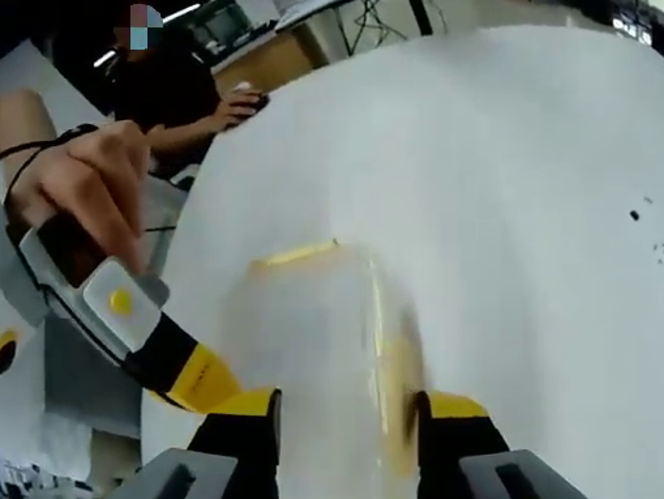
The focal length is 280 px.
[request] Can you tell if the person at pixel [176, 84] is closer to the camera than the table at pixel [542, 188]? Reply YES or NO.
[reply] NO
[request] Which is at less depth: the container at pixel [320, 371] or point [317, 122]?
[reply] the container at pixel [320, 371]
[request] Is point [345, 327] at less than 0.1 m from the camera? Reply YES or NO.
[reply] NO
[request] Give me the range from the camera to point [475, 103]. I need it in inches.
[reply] approx. 10.3 in
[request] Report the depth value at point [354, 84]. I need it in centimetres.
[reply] approx. 39.8 cm
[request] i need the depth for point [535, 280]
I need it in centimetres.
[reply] approx. 15.4 cm
